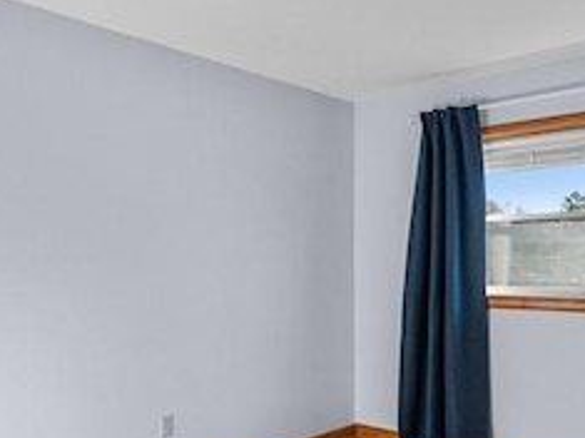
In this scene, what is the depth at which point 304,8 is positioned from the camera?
9.55ft

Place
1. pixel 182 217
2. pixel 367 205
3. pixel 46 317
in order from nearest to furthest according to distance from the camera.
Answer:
pixel 46 317
pixel 182 217
pixel 367 205

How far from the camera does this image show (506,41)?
322 cm

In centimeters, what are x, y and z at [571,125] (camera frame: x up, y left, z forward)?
(48, -150, 332)

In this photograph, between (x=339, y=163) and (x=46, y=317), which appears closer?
(x=46, y=317)

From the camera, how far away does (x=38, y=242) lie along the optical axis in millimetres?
2969

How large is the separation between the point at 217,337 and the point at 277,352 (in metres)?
0.46

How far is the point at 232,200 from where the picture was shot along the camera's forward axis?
12.3ft

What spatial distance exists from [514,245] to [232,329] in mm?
1714

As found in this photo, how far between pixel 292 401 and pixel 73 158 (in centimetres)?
193

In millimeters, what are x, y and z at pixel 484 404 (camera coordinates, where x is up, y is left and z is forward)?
(-1081, -1118, 3503)

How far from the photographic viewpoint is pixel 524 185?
362 centimetres

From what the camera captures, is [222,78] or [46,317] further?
[222,78]

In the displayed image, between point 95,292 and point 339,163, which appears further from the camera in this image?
point 339,163

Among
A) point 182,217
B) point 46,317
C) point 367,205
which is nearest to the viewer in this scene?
point 46,317

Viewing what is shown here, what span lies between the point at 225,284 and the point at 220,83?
113 cm

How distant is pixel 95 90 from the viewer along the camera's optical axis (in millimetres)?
3213

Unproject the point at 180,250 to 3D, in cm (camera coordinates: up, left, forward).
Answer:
(-19, 57, 349)

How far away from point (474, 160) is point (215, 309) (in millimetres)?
1698

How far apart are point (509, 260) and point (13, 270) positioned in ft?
8.47

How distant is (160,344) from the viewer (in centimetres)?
336

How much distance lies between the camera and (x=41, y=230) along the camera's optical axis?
2977 mm

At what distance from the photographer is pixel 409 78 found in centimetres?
396
